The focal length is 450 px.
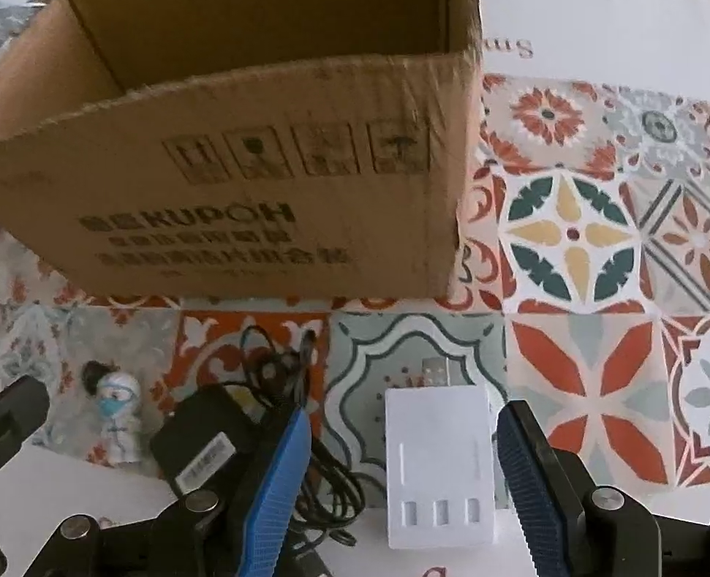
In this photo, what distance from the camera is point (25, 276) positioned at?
295 millimetres

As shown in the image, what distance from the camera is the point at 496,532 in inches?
7.21

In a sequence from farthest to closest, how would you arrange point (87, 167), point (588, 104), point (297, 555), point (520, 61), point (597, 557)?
point (520, 61) → point (588, 104) → point (297, 555) → point (87, 167) → point (597, 557)

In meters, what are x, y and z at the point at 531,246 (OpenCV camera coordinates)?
(0.099, -0.024, 0.240)

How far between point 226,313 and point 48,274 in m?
0.171

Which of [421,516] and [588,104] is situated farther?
[588,104]

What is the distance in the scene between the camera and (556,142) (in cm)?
26.9

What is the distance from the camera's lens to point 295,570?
16.7 cm

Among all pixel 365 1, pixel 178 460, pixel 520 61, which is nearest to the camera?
pixel 178 460

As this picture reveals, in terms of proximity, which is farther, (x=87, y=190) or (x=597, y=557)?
(x=87, y=190)

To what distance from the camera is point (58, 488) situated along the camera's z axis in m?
0.223

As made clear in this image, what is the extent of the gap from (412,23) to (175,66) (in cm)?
15.7

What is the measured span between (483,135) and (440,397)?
177 millimetres

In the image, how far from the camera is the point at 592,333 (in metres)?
0.214

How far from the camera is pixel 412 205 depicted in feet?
0.497

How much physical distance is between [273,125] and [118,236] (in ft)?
0.360

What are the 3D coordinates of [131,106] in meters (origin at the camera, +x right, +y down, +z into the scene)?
(-0.066, -0.052, 0.112)

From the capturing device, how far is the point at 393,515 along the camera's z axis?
0.594ft

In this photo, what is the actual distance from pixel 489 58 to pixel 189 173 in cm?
27.3

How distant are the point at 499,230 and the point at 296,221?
13.2cm

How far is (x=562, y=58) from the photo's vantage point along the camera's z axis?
0.303 metres

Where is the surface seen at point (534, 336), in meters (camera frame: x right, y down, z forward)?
(0.092, 0.025, 0.219)

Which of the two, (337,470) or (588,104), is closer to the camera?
(337,470)
